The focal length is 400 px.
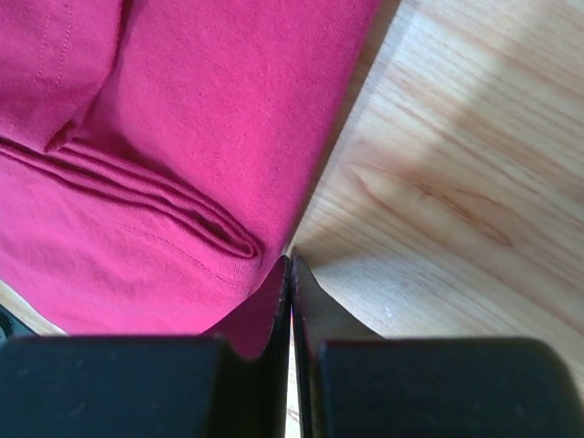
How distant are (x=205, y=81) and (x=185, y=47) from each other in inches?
0.42

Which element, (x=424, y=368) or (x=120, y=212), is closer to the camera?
(x=424, y=368)

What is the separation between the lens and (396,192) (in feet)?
0.368

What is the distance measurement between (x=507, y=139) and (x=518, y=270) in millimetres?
38

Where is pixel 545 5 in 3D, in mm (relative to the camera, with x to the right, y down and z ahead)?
(48, -40, 74)

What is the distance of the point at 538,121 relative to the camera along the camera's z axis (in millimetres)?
85

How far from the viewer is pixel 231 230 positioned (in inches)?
5.61

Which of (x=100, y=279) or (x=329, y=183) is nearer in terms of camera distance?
(x=329, y=183)

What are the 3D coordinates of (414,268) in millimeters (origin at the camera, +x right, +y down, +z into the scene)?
(38, 15, 124)

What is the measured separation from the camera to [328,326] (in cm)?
8.5

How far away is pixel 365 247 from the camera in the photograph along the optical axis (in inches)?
5.07

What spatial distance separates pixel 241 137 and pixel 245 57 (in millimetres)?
24

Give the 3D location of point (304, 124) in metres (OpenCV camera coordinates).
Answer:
(0.004, -0.026, 0.109)

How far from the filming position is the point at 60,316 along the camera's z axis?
0.269 m

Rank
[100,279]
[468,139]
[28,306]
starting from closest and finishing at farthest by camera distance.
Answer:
[468,139], [100,279], [28,306]

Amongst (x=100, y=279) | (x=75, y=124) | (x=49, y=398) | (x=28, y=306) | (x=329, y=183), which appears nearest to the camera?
(x=49, y=398)

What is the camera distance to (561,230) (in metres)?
0.096

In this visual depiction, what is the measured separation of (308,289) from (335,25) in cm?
6.7

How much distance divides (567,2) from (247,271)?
0.378 feet

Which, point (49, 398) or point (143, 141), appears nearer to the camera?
point (49, 398)

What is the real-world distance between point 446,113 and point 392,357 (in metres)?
0.076

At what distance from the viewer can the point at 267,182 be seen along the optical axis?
0.126 meters

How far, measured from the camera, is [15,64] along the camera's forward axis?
0.130m
